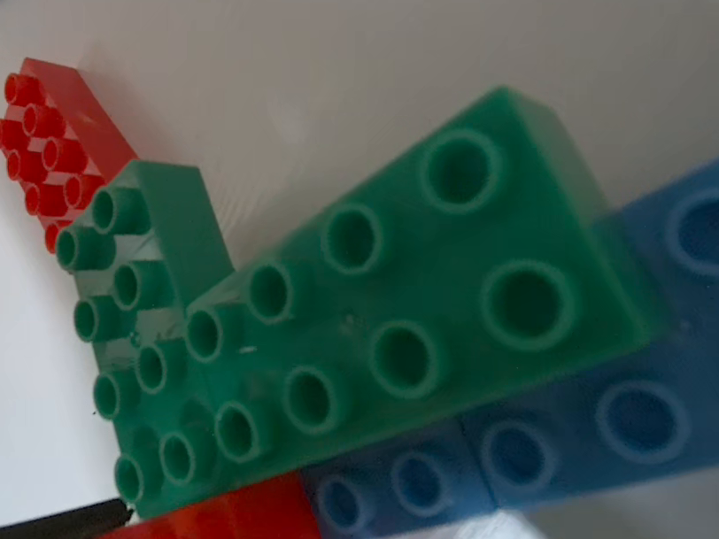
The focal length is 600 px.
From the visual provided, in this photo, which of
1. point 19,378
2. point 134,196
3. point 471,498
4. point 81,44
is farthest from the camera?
point 19,378

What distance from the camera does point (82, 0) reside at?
168 mm

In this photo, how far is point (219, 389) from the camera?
0.331ft

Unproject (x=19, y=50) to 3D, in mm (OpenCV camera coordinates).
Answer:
(-119, -74, 188)

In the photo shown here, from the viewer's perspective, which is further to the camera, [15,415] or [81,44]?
[15,415]

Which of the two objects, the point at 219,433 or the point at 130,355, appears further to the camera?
the point at 130,355

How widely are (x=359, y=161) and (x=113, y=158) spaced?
0.070 metres

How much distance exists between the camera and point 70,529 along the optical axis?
0.435 feet

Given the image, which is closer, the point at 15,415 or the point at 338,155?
the point at 338,155

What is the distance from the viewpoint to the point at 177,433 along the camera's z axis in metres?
0.101

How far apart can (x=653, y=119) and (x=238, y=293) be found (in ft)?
0.215

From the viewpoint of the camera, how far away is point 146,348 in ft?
0.355

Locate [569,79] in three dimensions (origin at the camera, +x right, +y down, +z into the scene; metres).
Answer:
(0.031, -0.028, 0.109)

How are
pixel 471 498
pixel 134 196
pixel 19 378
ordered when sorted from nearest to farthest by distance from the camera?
pixel 471 498
pixel 134 196
pixel 19 378

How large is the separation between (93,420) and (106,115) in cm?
8.9

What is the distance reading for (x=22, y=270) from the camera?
0.629 ft

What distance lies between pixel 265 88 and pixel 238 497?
0.273ft

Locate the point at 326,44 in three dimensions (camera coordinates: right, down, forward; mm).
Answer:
(-8, -44, 129)

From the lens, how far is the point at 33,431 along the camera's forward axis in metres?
0.192

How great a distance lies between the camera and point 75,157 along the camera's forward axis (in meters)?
0.148

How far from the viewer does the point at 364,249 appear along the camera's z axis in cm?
8.5

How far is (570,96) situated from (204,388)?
0.074m

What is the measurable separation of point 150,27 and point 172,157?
35 millimetres
